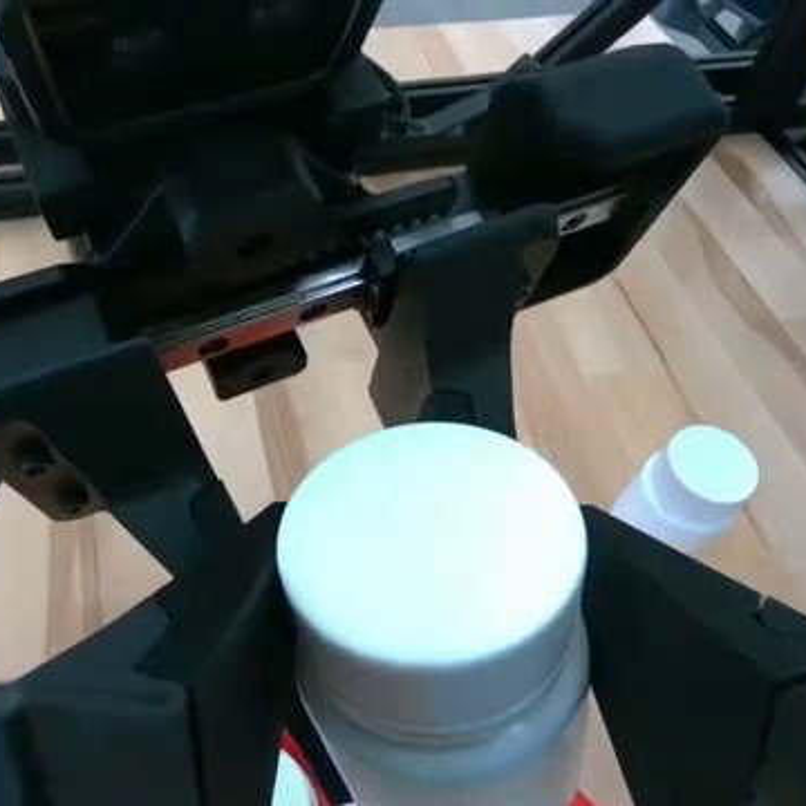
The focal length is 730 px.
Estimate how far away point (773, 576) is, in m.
0.33
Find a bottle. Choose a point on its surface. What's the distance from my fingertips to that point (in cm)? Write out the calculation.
Where the fingertips would meet: pixel (436, 536), depth ≈ 11.0 cm
Bottle: pixel (430, 529), depth ≈ 8.3 cm
Ahead = object depth - fingertip depth = 8.3 - 11.0 = -2.7 cm
Right of the fingertips ≈ -0.3 cm
Down from the fingertips ≈ -0.5 cm
Total distance = sqrt(ahead^2 + right^2 + down^2) = sqrt((-2.7)^2 + (-0.3)^2 + (-0.5)^2) = 2.8 cm
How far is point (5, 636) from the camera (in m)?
0.29
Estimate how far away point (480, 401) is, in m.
0.12
